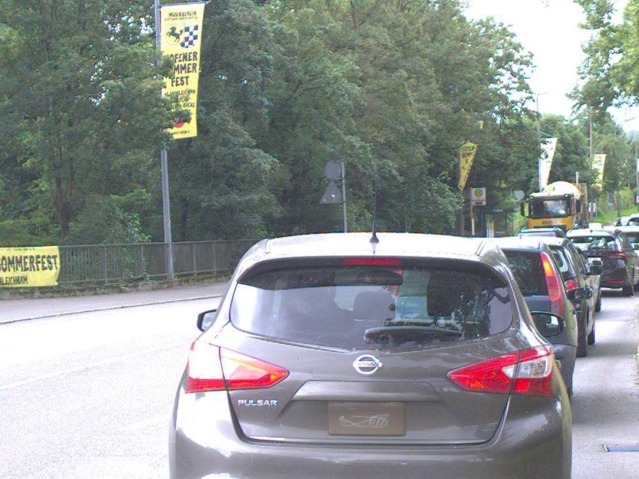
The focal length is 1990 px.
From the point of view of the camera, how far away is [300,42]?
211 feet

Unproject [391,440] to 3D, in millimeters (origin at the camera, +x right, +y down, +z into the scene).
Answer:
(297, 825, 8191)

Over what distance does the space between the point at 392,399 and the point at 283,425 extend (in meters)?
0.48

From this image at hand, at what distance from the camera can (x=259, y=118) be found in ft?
216

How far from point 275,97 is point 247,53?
291 cm

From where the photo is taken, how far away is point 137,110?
50.1 meters

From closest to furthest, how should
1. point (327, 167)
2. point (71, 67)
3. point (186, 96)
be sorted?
1. point (71, 67)
2. point (186, 96)
3. point (327, 167)

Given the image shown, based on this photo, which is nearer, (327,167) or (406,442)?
(406,442)

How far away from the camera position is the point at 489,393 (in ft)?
26.9

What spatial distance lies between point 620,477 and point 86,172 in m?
38.9

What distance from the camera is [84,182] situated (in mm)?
55185

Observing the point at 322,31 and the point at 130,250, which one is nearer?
the point at 130,250

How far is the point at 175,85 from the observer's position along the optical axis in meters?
48.7

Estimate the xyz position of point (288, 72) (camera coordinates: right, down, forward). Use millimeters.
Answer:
(-948, -5096, 61351)

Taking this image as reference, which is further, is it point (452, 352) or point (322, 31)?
point (322, 31)

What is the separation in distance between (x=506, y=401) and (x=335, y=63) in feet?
187

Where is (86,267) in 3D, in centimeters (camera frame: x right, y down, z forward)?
(-568, 67, 4848)

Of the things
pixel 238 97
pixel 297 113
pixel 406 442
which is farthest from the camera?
pixel 297 113

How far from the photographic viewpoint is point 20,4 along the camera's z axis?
167ft

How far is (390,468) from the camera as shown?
26.6 ft

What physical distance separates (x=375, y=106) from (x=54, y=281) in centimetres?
2881

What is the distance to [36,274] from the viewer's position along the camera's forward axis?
151 ft

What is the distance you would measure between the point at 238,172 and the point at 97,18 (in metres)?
14.2
